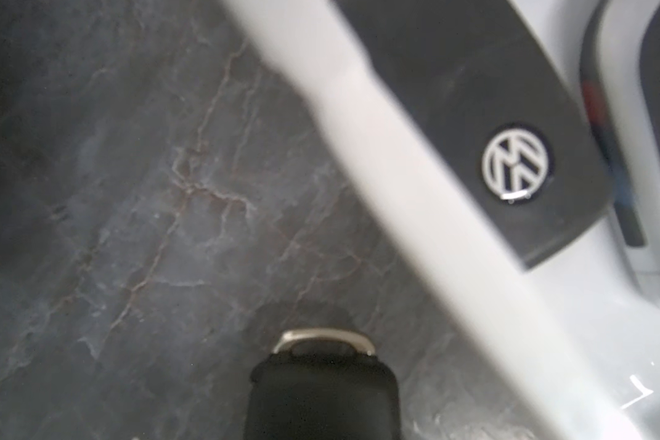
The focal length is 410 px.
Within the frame, could more equal-width items be lined up side by side to the right of the round silver badge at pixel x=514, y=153 than to its left?
no
Which is nearer to bumping into the bottom border of the picture: the round silver badge or the black car key at pixel x=460, y=60?
the round silver badge
For someone facing the lens head-on, which arm, right or left, could reach the round silver badge without crossing their body?
left
